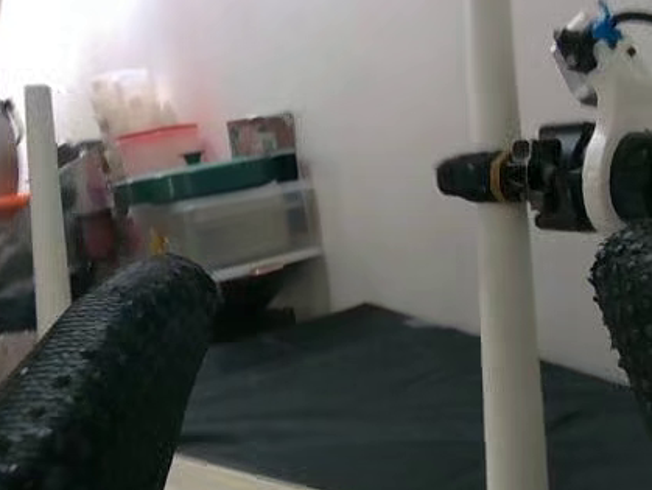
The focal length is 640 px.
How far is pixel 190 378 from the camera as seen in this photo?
0.289ft

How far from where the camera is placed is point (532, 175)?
0.372 m

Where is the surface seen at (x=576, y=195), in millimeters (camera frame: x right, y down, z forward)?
(145, -29, 357)

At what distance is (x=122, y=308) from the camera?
79 millimetres

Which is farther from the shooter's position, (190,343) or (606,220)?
(606,220)

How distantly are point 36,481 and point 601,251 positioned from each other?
0.273 ft

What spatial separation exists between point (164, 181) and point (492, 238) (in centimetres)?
84.9

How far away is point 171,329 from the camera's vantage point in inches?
3.28

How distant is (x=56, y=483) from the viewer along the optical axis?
0.067 metres

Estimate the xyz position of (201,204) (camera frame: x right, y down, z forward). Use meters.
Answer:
(-0.217, -0.072, 1.119)

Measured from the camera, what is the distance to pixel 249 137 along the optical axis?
54.42 inches

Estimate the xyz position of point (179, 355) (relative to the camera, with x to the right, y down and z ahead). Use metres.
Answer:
(-0.019, 0.014, 0.084)

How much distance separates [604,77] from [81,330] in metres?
0.344

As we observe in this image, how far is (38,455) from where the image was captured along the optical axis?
0.217 feet

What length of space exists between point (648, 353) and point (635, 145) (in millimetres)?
294

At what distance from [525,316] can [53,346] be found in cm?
34.8

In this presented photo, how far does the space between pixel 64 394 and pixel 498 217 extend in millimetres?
350

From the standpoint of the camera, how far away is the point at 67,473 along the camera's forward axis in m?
0.067

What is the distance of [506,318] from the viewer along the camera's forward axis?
0.383 m
